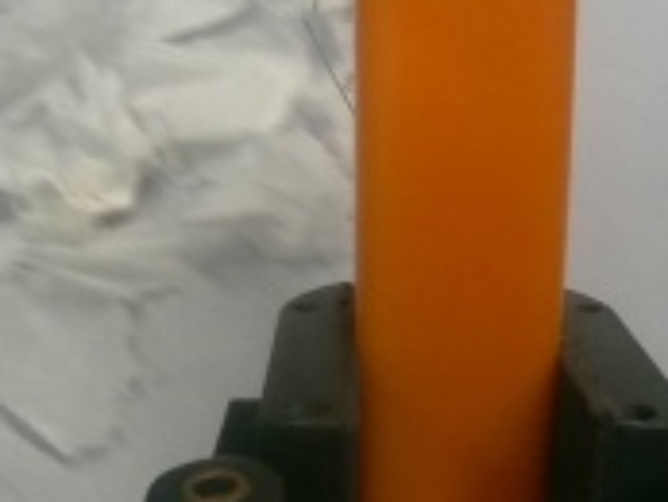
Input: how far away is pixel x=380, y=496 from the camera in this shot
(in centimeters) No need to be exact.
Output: ~9 centimeters
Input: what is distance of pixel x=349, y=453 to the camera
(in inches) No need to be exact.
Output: ~3 inches
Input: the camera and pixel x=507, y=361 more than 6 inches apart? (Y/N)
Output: N
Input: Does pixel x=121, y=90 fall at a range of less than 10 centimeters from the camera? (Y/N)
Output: N
